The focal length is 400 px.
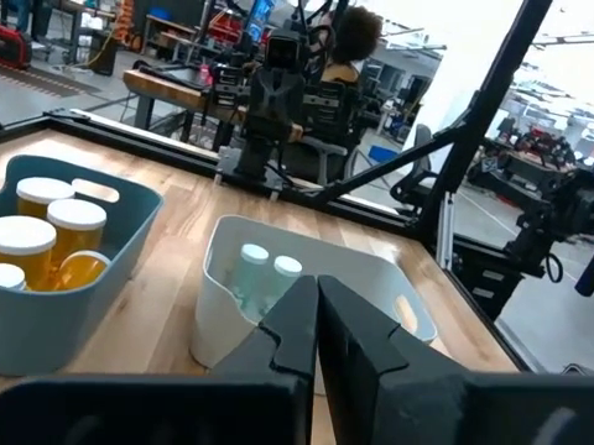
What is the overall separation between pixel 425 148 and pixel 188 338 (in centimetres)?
57.1

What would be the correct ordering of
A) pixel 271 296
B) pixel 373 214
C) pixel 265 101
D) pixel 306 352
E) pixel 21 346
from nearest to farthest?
pixel 306 352, pixel 21 346, pixel 271 296, pixel 265 101, pixel 373 214

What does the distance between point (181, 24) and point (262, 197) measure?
467.2 centimetres

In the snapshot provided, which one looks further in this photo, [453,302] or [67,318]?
[453,302]

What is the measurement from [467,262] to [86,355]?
739mm

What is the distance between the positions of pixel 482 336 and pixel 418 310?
21.6 cm

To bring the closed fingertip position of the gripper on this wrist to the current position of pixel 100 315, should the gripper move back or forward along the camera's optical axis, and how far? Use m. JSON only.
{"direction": "forward", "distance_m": 0.204}

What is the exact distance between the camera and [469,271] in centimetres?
83.3

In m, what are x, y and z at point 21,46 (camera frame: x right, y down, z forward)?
(-3.102, -1.987, 4.394)

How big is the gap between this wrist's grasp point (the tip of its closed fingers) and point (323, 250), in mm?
317

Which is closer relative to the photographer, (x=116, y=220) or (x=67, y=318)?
(x=67, y=318)

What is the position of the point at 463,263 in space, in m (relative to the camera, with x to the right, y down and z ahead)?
(0.341, 0.085, 0.829)

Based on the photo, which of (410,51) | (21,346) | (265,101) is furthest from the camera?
(410,51)

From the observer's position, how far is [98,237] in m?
0.34

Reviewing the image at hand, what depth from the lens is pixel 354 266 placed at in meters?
0.43

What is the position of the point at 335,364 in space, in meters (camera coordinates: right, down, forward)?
(0.008, 0.029, 0.082)

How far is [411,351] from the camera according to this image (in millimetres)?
65

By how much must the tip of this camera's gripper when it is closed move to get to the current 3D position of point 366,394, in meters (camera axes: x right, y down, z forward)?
(0.004, 0.007, -0.047)

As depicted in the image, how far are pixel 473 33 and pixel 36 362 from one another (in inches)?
203.07

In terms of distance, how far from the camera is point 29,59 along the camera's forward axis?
4.55 meters

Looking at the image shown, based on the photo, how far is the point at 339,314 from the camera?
8.0cm

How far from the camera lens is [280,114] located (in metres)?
0.68

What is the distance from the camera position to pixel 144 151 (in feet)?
2.37

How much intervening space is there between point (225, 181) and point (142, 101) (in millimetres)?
1197

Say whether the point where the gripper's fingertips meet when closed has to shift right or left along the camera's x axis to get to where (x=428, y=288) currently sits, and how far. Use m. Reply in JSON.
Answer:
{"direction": "right", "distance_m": 0.194}

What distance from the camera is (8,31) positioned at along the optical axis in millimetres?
4334

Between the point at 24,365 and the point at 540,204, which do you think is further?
the point at 540,204
